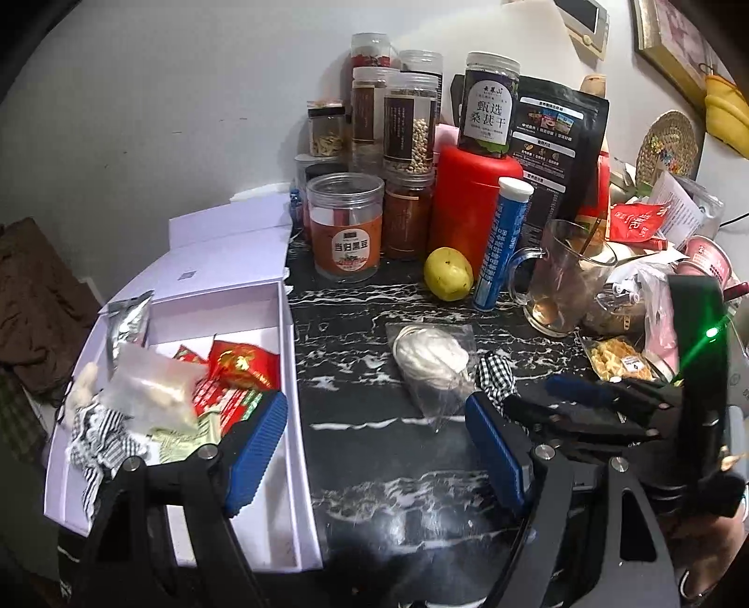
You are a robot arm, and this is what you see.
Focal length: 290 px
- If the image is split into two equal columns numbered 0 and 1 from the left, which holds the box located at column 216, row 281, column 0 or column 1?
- column 0
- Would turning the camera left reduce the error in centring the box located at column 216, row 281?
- yes
